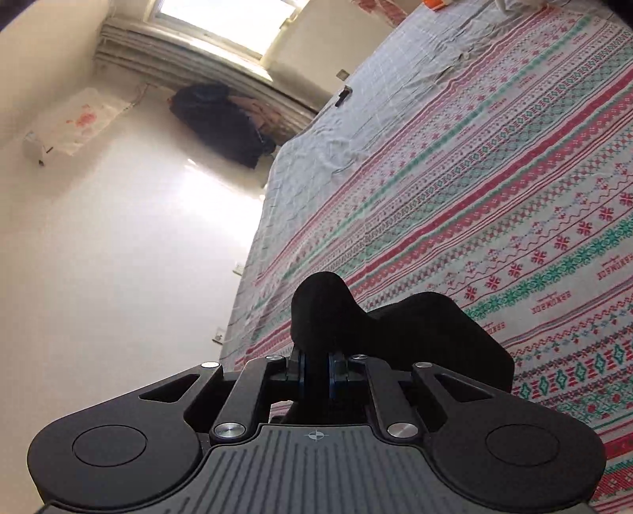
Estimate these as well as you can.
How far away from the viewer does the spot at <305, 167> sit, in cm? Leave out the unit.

114

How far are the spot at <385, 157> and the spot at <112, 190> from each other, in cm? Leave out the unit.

188

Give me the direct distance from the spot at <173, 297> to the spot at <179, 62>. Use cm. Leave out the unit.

197

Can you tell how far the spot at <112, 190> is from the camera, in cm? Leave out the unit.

160

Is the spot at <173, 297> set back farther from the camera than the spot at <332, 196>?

yes

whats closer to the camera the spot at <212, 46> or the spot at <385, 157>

spot at <385, 157>

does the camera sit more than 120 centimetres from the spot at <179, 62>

yes

